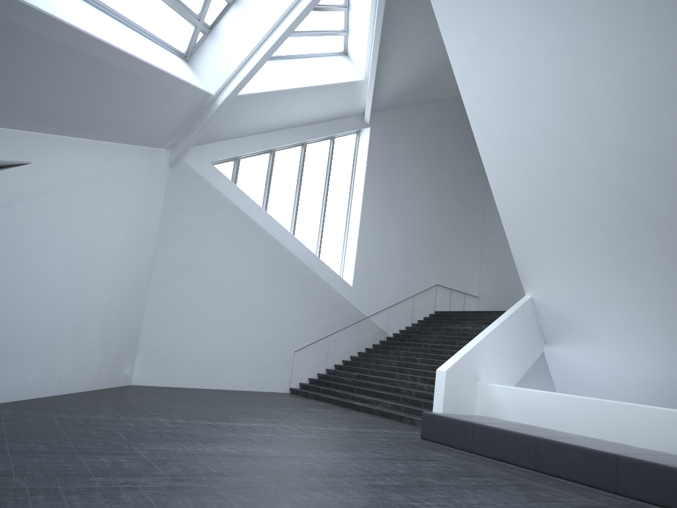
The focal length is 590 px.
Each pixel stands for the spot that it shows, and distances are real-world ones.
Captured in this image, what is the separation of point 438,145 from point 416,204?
121 inches

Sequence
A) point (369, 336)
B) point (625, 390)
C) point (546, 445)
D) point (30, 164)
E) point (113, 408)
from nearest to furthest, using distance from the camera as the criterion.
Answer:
point (546, 445) → point (30, 164) → point (113, 408) → point (625, 390) → point (369, 336)

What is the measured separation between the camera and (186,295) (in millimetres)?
15465

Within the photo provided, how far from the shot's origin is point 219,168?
1712 cm

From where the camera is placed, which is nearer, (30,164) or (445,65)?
(30,164)

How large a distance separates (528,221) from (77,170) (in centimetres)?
1052

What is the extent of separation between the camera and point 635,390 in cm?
1651

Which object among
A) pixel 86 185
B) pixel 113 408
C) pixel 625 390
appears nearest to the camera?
pixel 113 408

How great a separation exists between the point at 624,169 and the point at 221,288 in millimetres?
10417

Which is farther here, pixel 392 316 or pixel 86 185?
pixel 392 316

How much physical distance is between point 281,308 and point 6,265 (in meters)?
10.0

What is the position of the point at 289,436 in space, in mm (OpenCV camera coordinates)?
(-740, 2784, 8930)

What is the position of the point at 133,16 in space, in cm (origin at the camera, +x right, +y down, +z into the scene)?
(-371, -429, 1059)

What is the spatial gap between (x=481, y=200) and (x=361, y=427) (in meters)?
18.0

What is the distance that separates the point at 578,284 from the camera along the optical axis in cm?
1512

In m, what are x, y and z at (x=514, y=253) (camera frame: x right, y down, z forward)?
(4.94, -0.03, 16.50)

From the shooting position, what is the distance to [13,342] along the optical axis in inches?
351

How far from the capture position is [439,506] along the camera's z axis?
5.62m

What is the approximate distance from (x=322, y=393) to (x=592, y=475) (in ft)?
35.4

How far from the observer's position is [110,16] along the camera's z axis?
32.4 ft

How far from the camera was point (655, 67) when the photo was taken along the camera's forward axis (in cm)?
943

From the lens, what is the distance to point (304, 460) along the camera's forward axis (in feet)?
23.4
